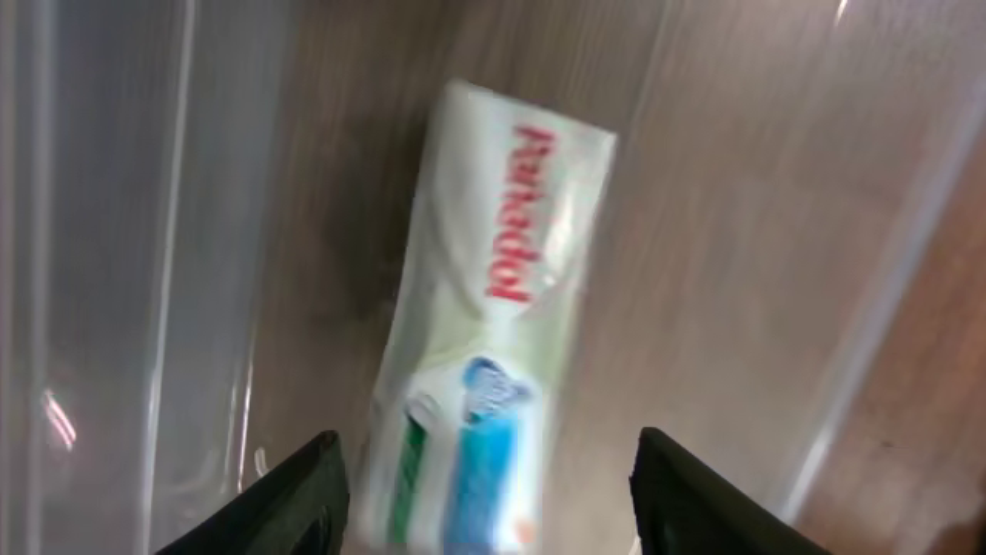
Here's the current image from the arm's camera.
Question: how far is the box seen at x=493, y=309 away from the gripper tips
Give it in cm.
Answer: 5.1 centimeters

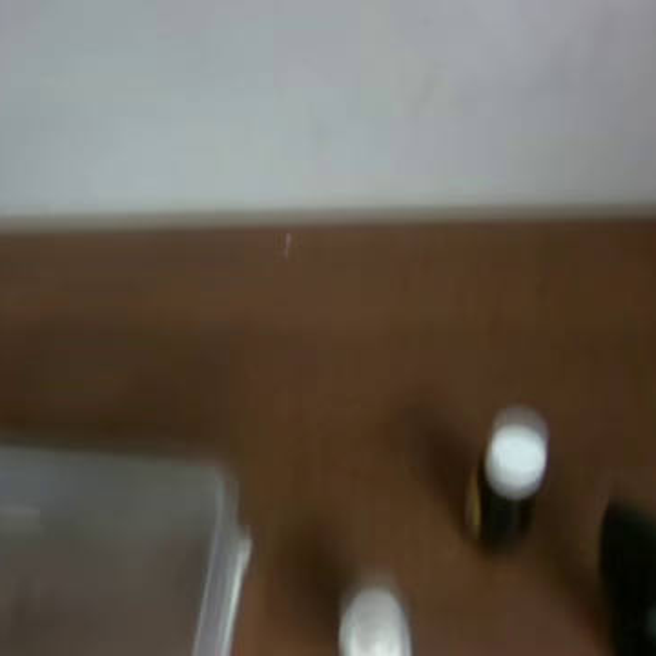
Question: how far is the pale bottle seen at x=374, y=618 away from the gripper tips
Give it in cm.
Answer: 22.3 centimeters

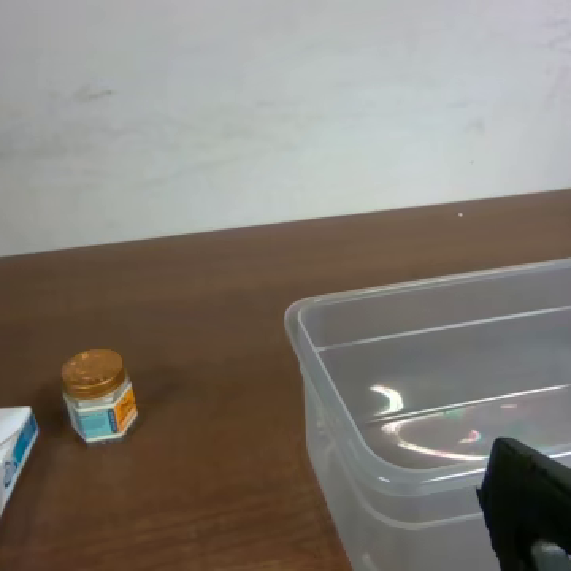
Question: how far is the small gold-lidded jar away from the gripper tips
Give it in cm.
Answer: 24.1 centimeters

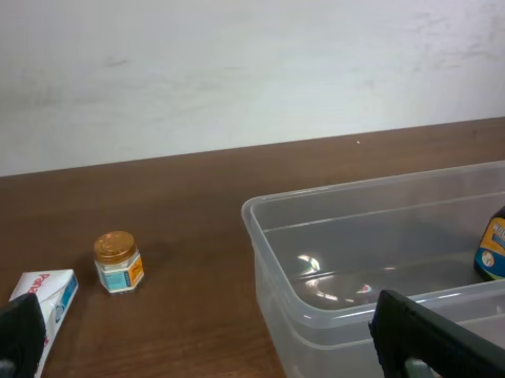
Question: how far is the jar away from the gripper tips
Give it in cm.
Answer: 24.2 centimeters

